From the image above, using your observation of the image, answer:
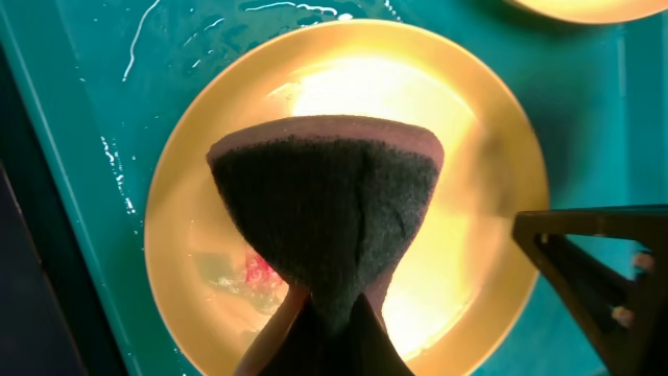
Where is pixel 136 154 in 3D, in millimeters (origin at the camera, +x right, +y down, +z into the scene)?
(-86, -15, 146)

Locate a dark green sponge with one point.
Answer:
(329,198)

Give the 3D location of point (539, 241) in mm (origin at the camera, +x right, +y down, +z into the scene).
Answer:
(96, 25, 158)

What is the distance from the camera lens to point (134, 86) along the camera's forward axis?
0.466 feet

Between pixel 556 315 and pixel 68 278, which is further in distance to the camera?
pixel 556 315

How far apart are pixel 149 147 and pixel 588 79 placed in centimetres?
22.9

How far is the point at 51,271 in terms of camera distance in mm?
144

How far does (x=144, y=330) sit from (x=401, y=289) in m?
0.127

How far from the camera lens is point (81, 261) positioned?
0.145m

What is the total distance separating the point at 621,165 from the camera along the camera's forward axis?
200 millimetres

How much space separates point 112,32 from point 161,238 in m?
0.088

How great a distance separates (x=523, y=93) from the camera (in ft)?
0.587

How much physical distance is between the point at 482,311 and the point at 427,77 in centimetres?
13.3

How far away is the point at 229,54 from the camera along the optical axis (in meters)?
0.148

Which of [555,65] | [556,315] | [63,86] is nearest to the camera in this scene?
[63,86]

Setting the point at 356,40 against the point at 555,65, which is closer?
the point at 356,40

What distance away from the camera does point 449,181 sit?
177 millimetres

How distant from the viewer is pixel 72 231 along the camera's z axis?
143 mm
